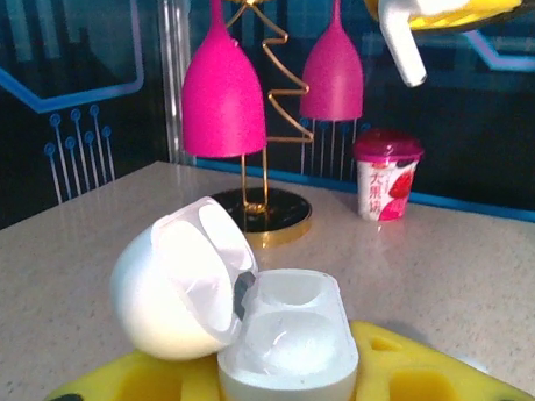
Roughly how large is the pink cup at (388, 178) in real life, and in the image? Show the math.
Actual span ≈ 12.3 cm
Edge pixels: (388, 130), (388, 220)
Span in the image = 220 - 130 = 90 px
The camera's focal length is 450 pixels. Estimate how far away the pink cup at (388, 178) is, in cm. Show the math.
Depth = focal length * actual span / span in the image = 450 * 12.3 / 90 = 61.5 cm
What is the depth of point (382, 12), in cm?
10.9
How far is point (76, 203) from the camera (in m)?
0.68
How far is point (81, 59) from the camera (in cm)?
68.2
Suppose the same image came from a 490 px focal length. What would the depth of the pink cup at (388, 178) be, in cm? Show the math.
Depth = focal length * actual span / span in the image = 490 * 12.3 / 90 = 67.0 cm
